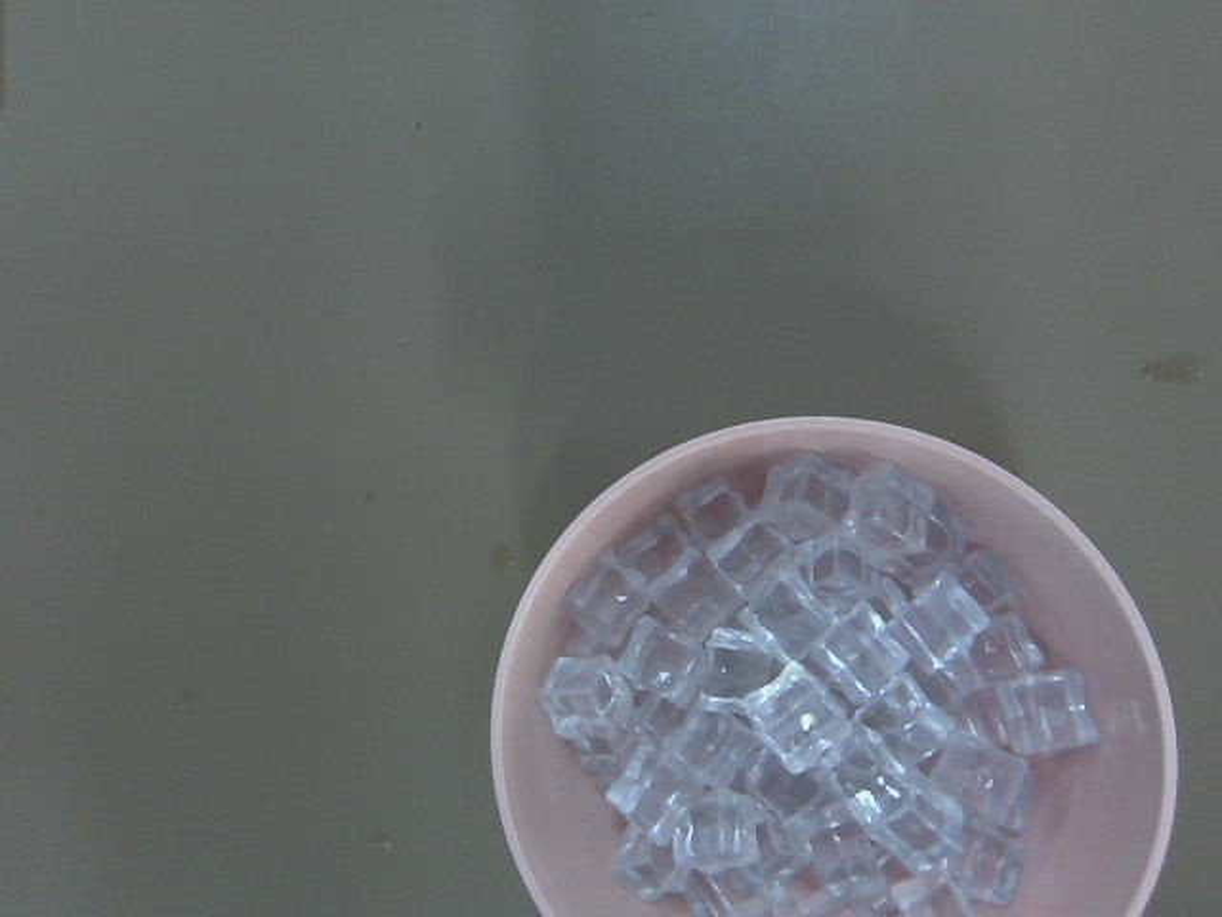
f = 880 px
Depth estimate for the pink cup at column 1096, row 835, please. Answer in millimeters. 273 mm.
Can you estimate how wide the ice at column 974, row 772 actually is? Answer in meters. 0.022 m.
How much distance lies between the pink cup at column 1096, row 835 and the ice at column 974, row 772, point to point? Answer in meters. 0.038 m.
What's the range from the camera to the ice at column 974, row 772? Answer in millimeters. 294 mm.
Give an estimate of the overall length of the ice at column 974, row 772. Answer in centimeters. 3.2 cm.
